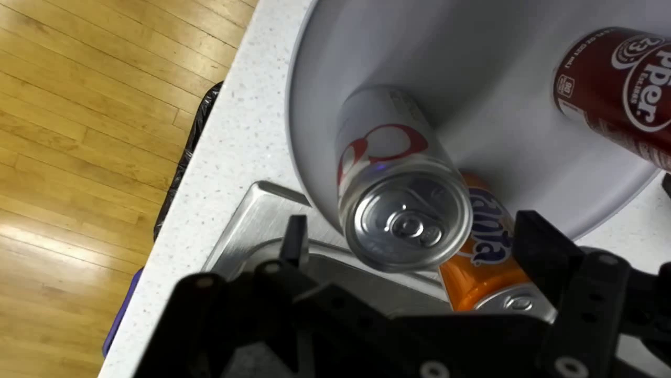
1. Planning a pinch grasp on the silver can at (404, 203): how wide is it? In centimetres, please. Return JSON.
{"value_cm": 5.3}
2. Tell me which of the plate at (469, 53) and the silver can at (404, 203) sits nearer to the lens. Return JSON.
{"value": "silver can"}
